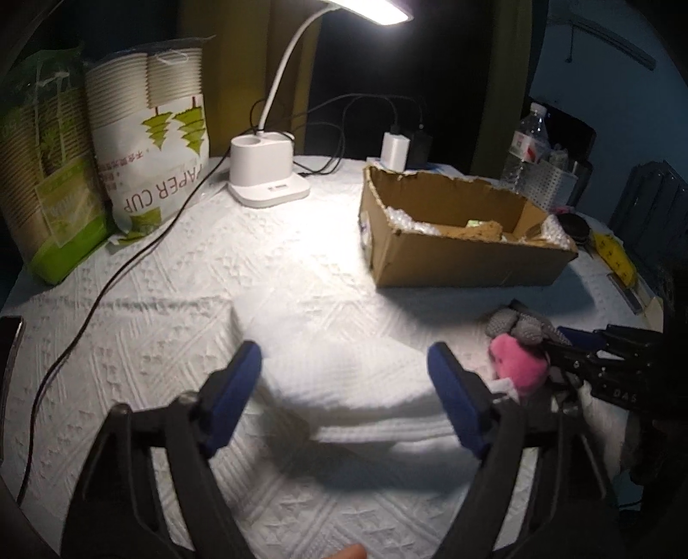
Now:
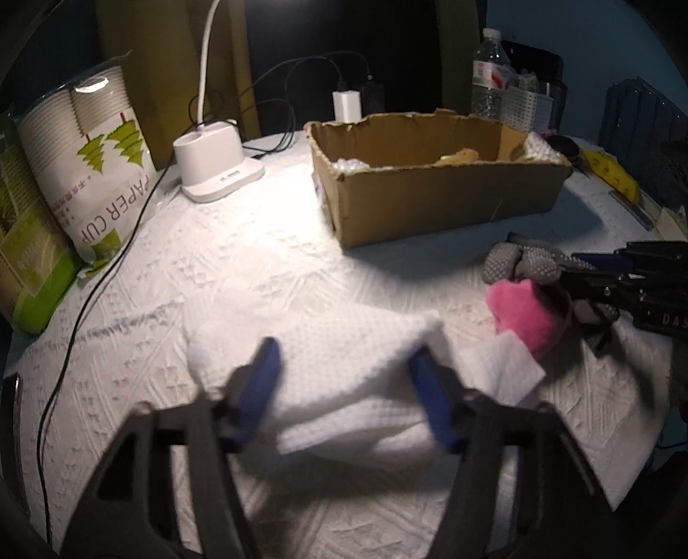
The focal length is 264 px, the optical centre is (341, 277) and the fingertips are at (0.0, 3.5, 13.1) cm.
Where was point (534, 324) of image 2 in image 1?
[523, 374]
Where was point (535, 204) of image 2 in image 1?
[539, 278]
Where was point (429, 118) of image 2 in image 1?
[467, 183]
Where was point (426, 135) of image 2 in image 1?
[461, 197]
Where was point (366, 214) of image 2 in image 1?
[404, 264]
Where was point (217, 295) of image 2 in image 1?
[264, 301]
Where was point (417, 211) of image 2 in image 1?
[445, 269]
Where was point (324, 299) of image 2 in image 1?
[358, 326]
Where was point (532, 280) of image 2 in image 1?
[520, 340]
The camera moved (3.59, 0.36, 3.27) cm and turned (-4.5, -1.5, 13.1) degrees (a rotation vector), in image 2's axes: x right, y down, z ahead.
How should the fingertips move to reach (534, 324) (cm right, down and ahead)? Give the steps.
Same point in image 1: (523, 374)
Lens distortion: too large to triangulate
Depth ~ 11.3 cm
Right of the camera ~ 10.5 cm
Down from the camera ~ 2.5 cm
Offset = (right, down, depth) - fingertips = (10.5, 2.5, 11.3) - (0.0, 3.5, 13.1) = (10.5, -1.0, -1.8) cm
Would the fingertips close on that exact spot? no
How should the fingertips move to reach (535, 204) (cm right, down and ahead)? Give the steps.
Same point in image 1: (539, 278)
Lens distortion: too large to triangulate
Depth ~ 21.2 cm
Right of the camera ~ 20.2 cm
Down from the camera ~ -7.7 cm
Offset = (right, down, depth) - fingertips = (20.2, -7.7, 21.2) - (0.0, 3.5, 13.1) = (20.2, -11.2, 8.1) cm
Would the fingertips close on that exact spot? no
